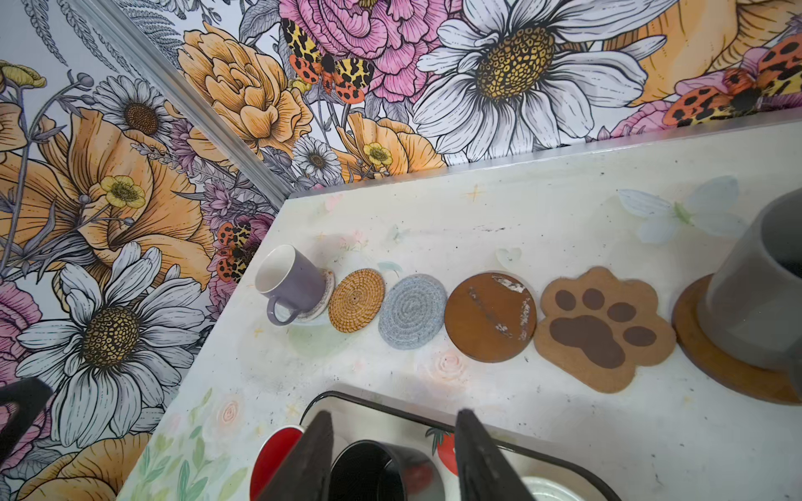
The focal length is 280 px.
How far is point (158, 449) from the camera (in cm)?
50.4
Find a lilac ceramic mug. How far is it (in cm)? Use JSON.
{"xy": [290, 282], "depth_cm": 44.1}
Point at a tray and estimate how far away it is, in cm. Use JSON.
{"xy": [363, 420], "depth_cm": 35.6}
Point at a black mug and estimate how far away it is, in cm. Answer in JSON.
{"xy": [377, 472], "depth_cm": 29.1}
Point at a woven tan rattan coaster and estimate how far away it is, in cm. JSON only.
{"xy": [357, 296], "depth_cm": 46.9}
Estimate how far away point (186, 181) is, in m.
0.628
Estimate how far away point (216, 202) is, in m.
0.685
